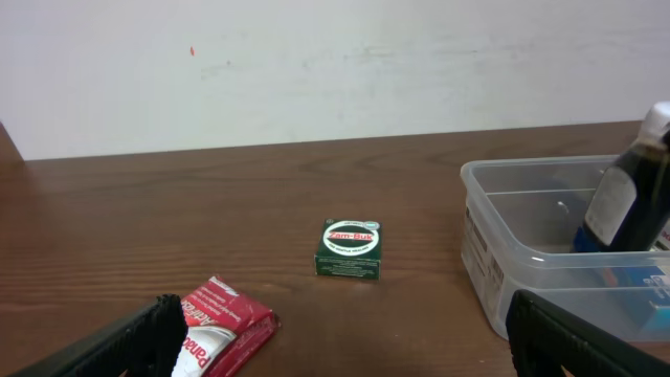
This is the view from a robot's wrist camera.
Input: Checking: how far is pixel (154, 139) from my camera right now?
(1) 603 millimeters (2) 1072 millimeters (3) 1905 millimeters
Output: 1
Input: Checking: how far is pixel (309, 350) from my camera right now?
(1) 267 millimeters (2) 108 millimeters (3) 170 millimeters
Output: 1
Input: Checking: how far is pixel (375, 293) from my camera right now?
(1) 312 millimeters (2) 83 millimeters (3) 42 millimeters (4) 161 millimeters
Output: 1
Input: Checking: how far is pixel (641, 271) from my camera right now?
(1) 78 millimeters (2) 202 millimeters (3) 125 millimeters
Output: 2
